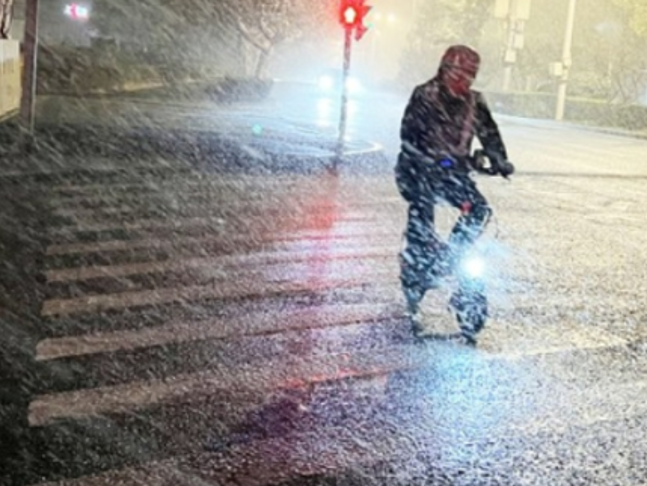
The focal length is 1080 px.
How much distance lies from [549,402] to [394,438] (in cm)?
114

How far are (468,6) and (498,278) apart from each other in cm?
6368

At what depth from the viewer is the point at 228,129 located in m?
26.8

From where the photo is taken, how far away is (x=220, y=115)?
3257 centimetres

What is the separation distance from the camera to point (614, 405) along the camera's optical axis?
237 inches

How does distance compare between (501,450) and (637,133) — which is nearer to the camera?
(501,450)

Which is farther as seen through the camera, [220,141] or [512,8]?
[512,8]

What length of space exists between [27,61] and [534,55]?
2082 inches

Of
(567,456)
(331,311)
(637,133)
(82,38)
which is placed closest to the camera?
(567,456)

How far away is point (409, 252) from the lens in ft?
24.8

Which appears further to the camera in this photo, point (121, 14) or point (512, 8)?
point (121, 14)

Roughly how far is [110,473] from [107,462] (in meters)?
0.13

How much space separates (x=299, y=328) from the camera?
7.56 m

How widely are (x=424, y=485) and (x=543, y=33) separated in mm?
65093

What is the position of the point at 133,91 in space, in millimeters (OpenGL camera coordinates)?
(-7719, 6201, -44079)

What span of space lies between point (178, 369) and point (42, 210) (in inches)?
273

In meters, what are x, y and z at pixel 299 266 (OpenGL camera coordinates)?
(-0.21, -0.20, -9.83)

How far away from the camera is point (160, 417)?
5614mm

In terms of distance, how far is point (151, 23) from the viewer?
6512 centimetres

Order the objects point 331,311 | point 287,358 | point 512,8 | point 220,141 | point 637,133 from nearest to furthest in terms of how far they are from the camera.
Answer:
point 287,358 → point 331,311 → point 220,141 → point 637,133 → point 512,8

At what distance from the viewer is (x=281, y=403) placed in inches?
232

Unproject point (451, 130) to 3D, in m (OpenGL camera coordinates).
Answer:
(0.85, 0.75, -7.08)

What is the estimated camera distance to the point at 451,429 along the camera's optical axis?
5545 mm
